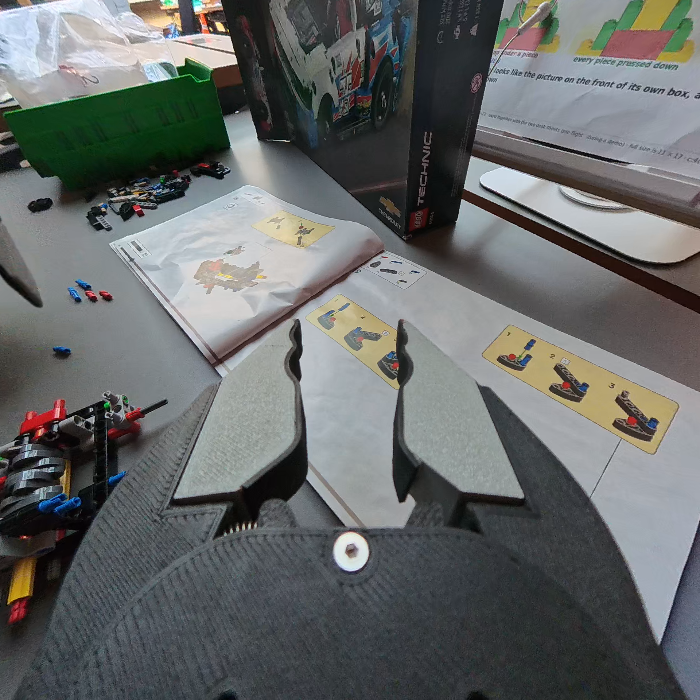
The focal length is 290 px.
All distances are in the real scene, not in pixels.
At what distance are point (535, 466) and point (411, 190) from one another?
0.861ft

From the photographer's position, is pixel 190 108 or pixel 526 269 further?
pixel 190 108

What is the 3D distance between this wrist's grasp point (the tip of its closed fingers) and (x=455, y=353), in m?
0.094

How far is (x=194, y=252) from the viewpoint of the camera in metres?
0.315

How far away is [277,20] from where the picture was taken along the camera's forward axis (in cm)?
37.7

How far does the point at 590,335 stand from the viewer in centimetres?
21.1

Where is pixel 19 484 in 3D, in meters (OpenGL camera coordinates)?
(-0.167, -0.068, -0.148)

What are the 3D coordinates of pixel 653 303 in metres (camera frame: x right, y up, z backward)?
(0.233, 0.036, -0.225)

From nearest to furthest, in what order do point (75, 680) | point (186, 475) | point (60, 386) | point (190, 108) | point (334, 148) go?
point (75, 680) → point (186, 475) → point (60, 386) → point (334, 148) → point (190, 108)

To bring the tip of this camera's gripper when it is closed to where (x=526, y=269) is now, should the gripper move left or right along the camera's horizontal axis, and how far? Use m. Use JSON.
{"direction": "right", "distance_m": 0.158}

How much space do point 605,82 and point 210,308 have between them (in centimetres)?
34.3

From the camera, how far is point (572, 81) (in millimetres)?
226

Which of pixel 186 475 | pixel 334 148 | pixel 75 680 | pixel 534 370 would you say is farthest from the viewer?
pixel 334 148

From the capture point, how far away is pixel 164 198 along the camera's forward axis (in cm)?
41.4

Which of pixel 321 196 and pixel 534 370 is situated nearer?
pixel 534 370

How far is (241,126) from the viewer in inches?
23.92

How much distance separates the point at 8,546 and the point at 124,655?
0.159 meters

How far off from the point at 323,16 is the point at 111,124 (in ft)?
1.174

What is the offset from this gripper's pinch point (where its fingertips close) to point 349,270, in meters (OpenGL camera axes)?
(0.000, 0.060, -0.120)

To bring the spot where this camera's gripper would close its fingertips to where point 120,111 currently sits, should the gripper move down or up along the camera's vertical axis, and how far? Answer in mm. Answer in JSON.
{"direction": "up", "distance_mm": 335}

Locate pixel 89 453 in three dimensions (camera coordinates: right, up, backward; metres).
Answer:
(-0.169, -0.067, -0.191)

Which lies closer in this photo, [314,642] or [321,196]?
[314,642]

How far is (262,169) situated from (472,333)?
0.427 meters

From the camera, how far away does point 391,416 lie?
0.598 feet

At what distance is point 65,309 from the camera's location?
0.284 metres

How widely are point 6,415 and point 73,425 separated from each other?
9.2cm

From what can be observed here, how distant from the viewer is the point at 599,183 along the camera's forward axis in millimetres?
217
